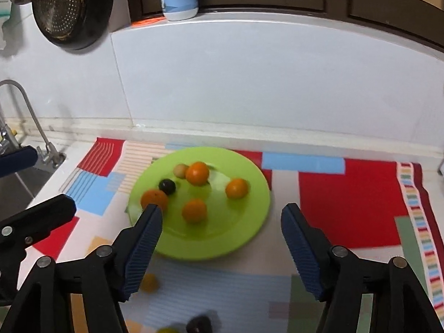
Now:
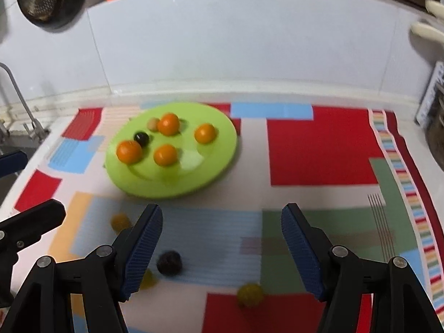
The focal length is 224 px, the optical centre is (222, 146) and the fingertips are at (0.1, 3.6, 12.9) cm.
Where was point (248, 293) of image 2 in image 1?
out of view
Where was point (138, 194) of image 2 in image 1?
[166, 252]
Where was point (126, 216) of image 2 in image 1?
[153, 276]
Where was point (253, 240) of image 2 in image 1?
[282, 305]
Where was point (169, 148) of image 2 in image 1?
[198, 204]
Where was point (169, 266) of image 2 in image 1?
[199, 330]
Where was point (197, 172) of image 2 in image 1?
[228, 233]
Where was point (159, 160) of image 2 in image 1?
[187, 216]
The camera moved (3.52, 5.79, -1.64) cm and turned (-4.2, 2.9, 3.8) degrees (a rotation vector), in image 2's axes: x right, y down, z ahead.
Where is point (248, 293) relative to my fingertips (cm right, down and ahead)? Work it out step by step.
Match in image 1: out of view, so can't triangulate
Estimated depth ≈ 17.7 cm
Right of the camera ≈ 2.5 cm
Down from the camera ≈ 13.9 cm
From the fingertips = (right, down, depth) − fingertips = (2.5, 13.9, 17.7) − (0.1, 3.6, 12.9) = (2.4, 10.3, 4.8) cm
Would the fingertips close on that exact spot? no
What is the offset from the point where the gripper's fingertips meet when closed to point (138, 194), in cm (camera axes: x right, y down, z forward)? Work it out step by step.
Match in image 1: (166, 252)
Lens distortion: too large to triangulate
Estimated depth ≈ 27.9 cm
Right of the camera ≈ -11.1 cm
Down from the camera ≈ 6.3 cm
From the fingertips = (right, down, depth) − fingertips = (-11.1, 6.3, 27.9) − (0.1, 3.6, 12.9) = (-11.2, 2.7, 15.0) cm
Would the fingertips close on that exact spot? no
